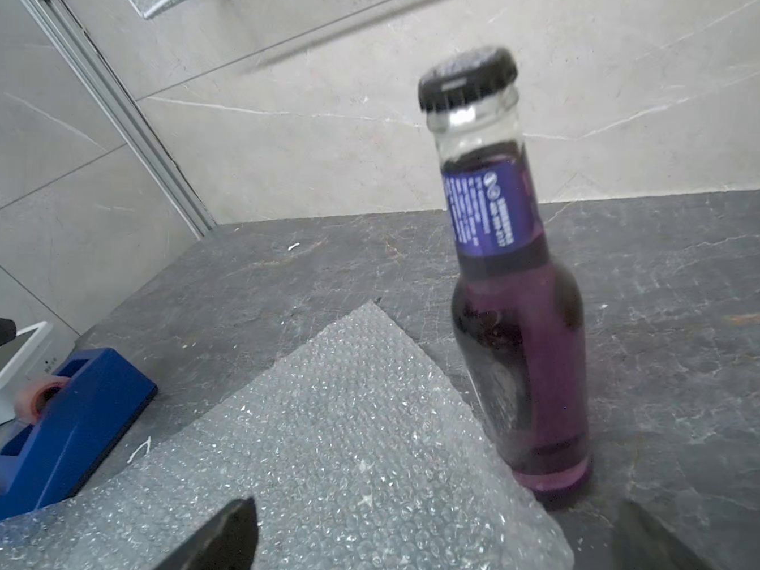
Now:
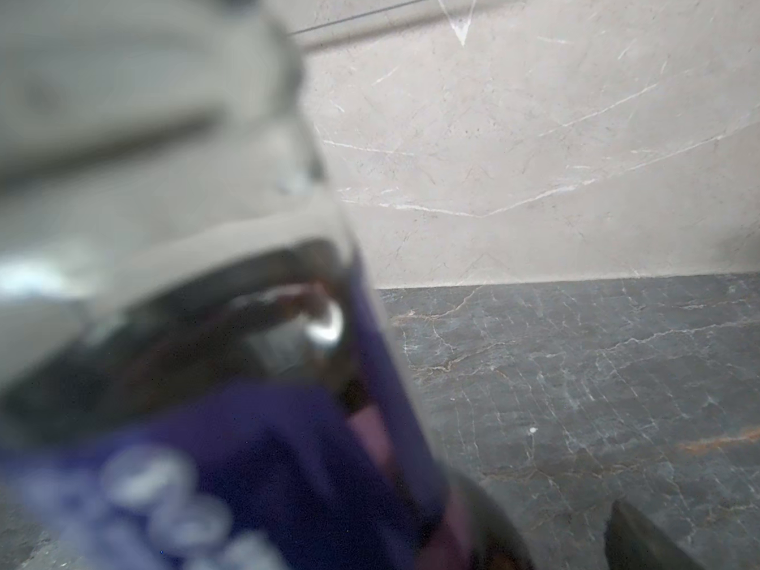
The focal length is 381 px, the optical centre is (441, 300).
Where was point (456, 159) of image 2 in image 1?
[556, 87]
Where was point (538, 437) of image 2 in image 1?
[608, 310]
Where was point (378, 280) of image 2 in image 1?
hidden
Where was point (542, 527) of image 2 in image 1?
[604, 361]
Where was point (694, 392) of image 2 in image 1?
[750, 282]
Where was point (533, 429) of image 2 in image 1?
[605, 305]
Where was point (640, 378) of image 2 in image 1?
[704, 272]
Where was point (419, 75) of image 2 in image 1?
[526, 12]
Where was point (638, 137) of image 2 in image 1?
[735, 53]
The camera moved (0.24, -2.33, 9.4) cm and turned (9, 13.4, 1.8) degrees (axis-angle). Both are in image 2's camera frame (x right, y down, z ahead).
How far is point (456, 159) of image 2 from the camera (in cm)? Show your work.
Same point in image 1: (556, 87)
Lens distortion: small, but non-square pixels can throw off triangulation
Depth by eye ≈ 34.4 cm
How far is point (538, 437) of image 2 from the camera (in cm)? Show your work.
Same point in image 1: (608, 310)
Lens distortion: small, but non-square pixels can throw off triangulation
Depth by eye ≈ 23.3 cm
